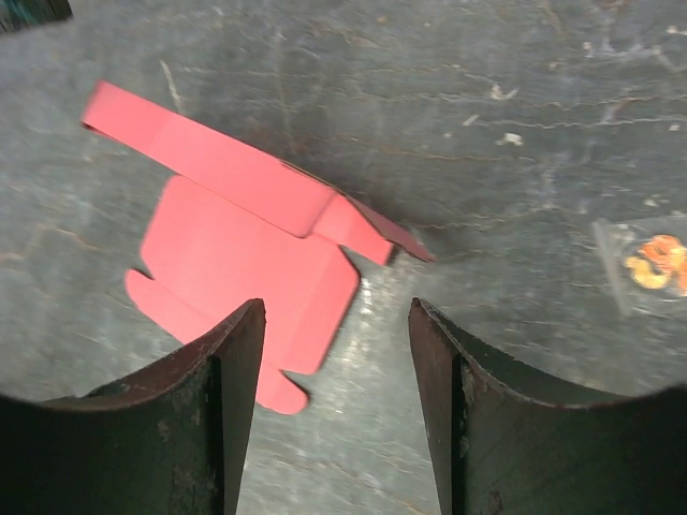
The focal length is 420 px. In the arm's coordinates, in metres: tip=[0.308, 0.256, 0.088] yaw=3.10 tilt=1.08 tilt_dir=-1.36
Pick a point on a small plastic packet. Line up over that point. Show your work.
Small plastic packet: at (642, 251)
Where the gripper would land: (396, 311)
Offset right in the image ≈ 0.108 m
Offset up in the image ≈ 0.024 m
Image right, in the arm's axes = (cos(yaw), sin(yaw)) = (cos(3.10), sin(3.10)) = (-0.999, 0.042)
Image up, in the arm's axes = (-sin(yaw), cos(yaw)) = (-0.042, -0.999)
Move = offset right * image right + offset up * image up = 0.108 * (-0.999, 0.042) + 0.024 * (-0.042, -0.999) = (-0.109, -0.019) m
Target = tip + move = (0.308, 0.256) + (-0.109, -0.019) = (0.199, 0.237) m
Distance to move = sqrt((-0.109)^2 + (-0.019)^2) = 0.111 m
Lined up before moving (within 0.02 m)? 0.111 >= 0.02, so no
